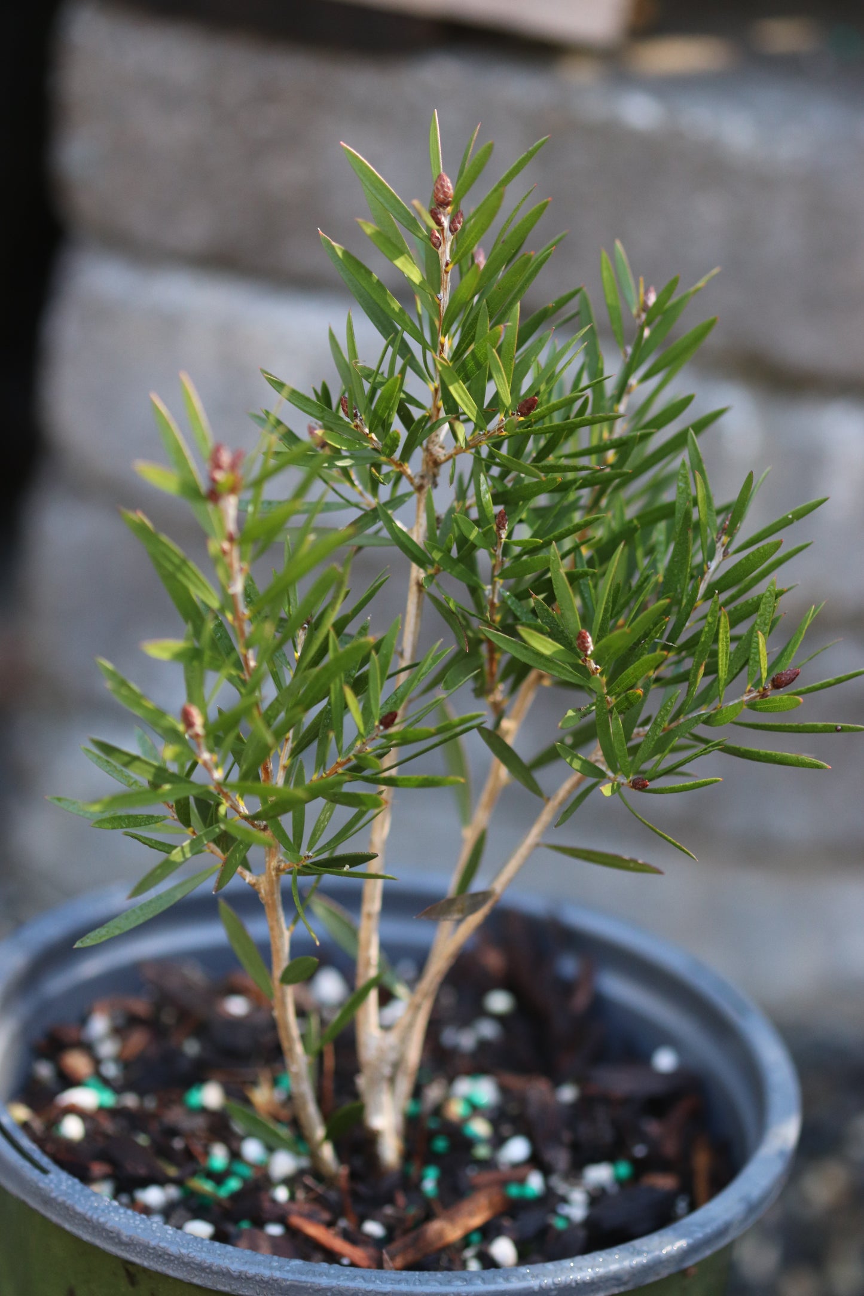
A grasp on the pale brown branch seen at (292, 1028) requires a jaw opening of about 0.2 inches.
The depth at the pale brown branch seen at (292, 1028) is 15.7 inches.
Measured in 3D, the distance from the pale brown branch seen at (292, 1028) to the narrow green leaf seen at (144, 910) is 2.4 inches.
